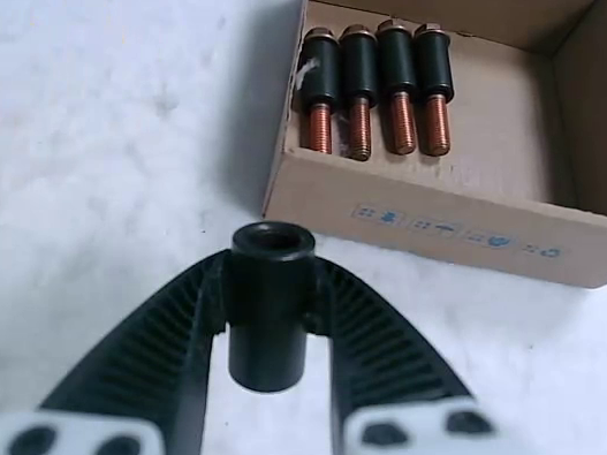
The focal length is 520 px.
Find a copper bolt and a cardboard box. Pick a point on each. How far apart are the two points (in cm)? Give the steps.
Copper bolt: at (438, 122), depth ≈ 24.3 cm
Cardboard box: at (543, 191), depth ≈ 24.8 cm
Offset in the image plane ≈ 6.0 cm
Depth offset = 24.8 − 24.3 = 0.5 cm
Total distance = √(offset in the image plane² + depth offset²) = √(6.0² + 0.5²) = 6.0 cm
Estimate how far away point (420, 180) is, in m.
0.18
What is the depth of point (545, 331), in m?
0.21
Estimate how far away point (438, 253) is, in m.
0.21
